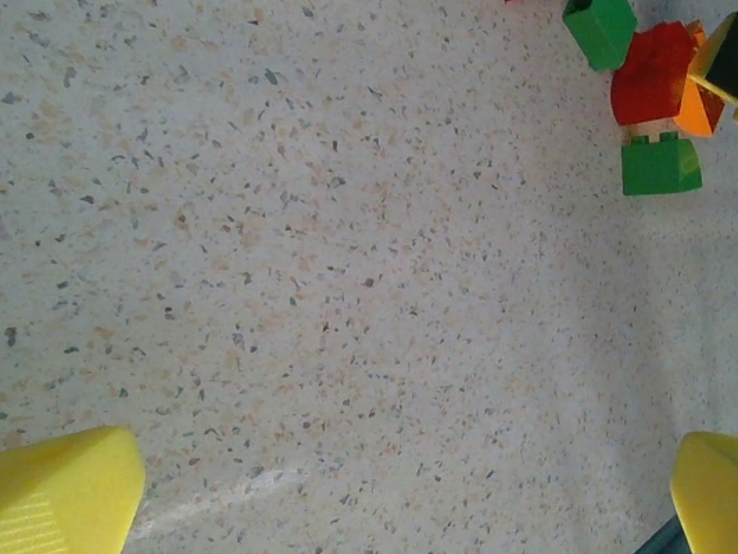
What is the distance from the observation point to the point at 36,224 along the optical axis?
0.422 ft

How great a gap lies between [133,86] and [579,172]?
0.214 meters

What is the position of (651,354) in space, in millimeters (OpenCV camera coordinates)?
(179, 49, 334)

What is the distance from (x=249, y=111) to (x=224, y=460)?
102 millimetres

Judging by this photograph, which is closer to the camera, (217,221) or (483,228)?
(217,221)

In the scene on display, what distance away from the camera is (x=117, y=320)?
0.141 metres

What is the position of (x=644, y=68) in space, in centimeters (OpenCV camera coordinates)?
(14.9, -11.3, 28.0)

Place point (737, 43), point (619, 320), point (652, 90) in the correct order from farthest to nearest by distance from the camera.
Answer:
point (619, 320)
point (652, 90)
point (737, 43)

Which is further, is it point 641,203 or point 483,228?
point 641,203

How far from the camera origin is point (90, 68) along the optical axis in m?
0.133

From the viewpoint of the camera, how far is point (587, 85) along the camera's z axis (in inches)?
10.72

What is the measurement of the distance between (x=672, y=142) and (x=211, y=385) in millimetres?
262

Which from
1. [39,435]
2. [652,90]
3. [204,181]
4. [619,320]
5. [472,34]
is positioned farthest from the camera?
[619,320]

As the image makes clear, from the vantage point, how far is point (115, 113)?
137 millimetres

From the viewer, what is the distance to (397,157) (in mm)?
195

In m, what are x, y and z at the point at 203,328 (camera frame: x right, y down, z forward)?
(-0.046, 0.014, 0.155)

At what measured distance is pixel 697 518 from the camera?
0.278 ft

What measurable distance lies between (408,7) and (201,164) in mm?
101

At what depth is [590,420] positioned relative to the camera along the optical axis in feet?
0.949

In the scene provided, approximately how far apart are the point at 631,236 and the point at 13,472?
31.4cm

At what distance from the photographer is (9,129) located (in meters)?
0.124

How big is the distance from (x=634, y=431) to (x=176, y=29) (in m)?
0.321
